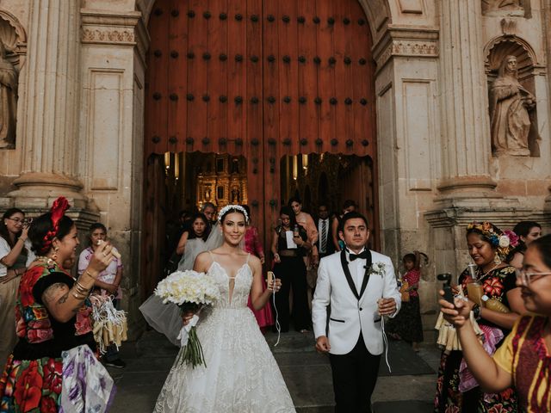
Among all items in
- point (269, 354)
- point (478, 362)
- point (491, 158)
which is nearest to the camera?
point (478, 362)

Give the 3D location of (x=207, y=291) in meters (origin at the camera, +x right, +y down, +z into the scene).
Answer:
(-0.49, 0.60, 3.13)

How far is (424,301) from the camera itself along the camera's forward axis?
20.4ft

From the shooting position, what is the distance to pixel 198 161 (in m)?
21.2

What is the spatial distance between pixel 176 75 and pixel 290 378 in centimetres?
487

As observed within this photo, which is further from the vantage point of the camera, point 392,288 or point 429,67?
point 429,67

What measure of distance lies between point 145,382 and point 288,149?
160 inches

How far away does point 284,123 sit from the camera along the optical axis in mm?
7156

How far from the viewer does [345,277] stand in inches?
135

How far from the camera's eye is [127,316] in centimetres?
575

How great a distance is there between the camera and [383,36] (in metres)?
6.88

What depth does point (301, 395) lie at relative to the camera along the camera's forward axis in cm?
433

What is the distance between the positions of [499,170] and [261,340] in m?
5.04

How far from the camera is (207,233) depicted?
6156 millimetres

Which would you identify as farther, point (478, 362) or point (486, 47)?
point (486, 47)

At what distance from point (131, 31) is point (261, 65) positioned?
2.07 m

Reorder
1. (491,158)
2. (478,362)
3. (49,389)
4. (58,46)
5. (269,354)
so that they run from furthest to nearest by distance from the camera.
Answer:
(491,158), (58,46), (269,354), (49,389), (478,362)

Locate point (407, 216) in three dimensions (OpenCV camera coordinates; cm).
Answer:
(195, 15, 650)

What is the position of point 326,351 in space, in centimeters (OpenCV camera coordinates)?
(38, 108, 328)

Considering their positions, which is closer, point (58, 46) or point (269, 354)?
point (269, 354)

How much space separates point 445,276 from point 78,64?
5.71 m

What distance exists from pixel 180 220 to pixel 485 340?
5769 millimetres

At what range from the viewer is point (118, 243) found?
592 cm
